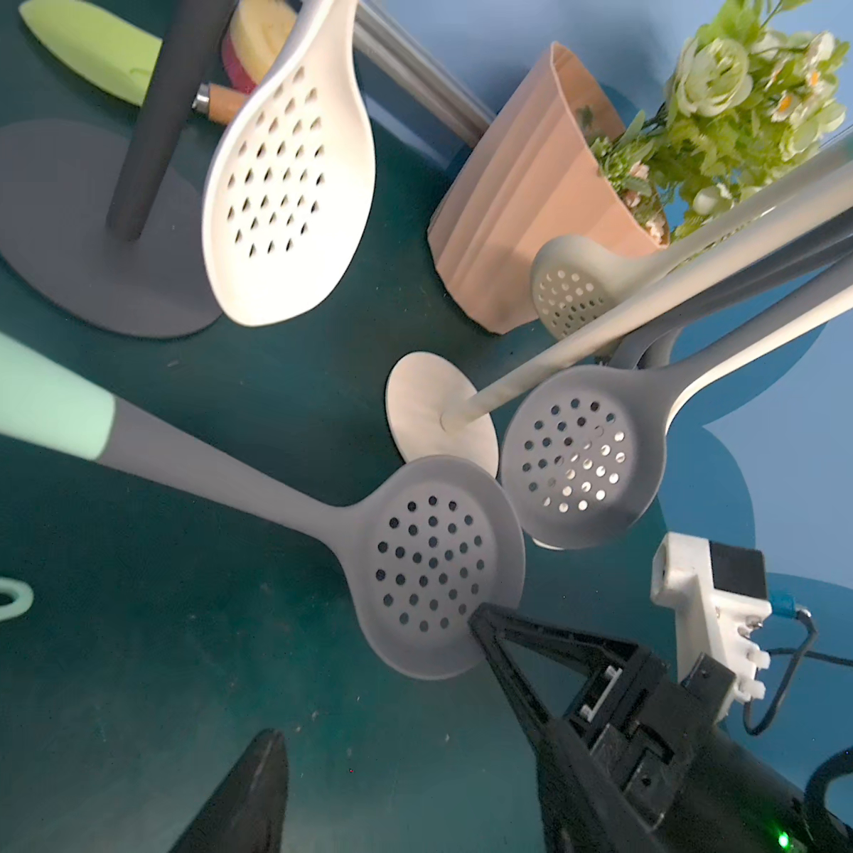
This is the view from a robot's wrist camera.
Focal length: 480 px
Determine the displacement, expressed in the gripper frame, that brings the fingertips to the flowerpot at pixel 528,193.
[A] left 101 mm, up 96 mm, forward 405 mm [B] right 101 mm, down 96 mm, forward 405 mm [C] right 101 mm, up 96 mm, forward 405 mm [D] left 101 mm, down 96 mm, forward 405 mm
C
